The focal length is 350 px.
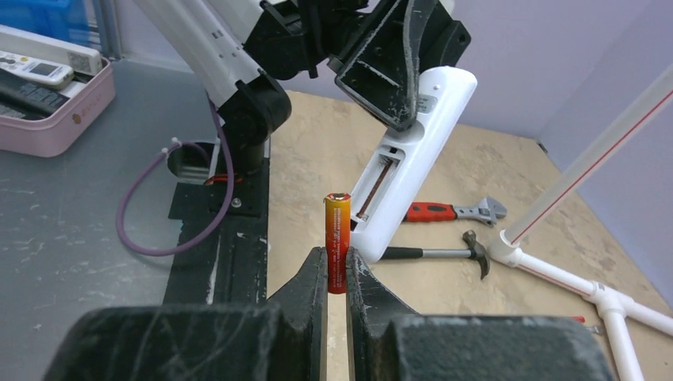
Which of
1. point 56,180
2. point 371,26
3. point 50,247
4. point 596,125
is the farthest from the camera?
point 596,125

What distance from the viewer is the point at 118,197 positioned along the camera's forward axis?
43.7 centimetres

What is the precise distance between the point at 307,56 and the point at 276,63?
0.039 metres

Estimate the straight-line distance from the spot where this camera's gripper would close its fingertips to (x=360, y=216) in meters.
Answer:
0.077

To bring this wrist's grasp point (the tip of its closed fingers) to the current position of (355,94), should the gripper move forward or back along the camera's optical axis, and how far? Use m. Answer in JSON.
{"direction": "forward", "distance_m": 0.108}

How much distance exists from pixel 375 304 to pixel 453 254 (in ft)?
1.545

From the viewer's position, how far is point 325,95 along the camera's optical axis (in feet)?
2.545

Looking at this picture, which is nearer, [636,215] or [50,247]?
[50,247]

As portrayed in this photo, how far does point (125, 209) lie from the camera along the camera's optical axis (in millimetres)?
428

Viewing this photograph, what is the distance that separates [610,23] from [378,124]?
0.558m

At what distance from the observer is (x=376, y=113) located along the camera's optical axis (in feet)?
0.784

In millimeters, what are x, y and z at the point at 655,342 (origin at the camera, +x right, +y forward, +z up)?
(484, 529, -228)

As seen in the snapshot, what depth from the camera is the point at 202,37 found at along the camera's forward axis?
1.322 feet

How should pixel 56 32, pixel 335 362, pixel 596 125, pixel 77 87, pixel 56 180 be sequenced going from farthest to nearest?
pixel 596 125 > pixel 56 32 > pixel 77 87 > pixel 56 180 > pixel 335 362

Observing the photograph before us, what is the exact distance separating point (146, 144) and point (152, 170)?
57 mm

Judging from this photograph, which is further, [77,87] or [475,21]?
[475,21]

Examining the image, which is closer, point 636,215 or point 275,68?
point 275,68

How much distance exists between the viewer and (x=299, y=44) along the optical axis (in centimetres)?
34.6

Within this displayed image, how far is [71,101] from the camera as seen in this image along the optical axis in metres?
0.450

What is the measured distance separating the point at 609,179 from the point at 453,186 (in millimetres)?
392

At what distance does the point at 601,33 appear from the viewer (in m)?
0.763

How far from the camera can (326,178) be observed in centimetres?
57.5

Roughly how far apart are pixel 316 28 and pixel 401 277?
329mm

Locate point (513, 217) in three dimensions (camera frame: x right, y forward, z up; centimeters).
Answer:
(32.4, 65.3, -4.1)

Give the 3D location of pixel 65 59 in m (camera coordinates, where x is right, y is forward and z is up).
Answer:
(-0.415, 0.509, 0.202)

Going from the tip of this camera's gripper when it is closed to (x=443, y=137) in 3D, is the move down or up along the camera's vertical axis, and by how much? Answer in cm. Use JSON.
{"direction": "up", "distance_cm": 6.3}

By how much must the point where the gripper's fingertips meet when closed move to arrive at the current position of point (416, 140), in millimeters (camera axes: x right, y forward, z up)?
(48, 69, 60)
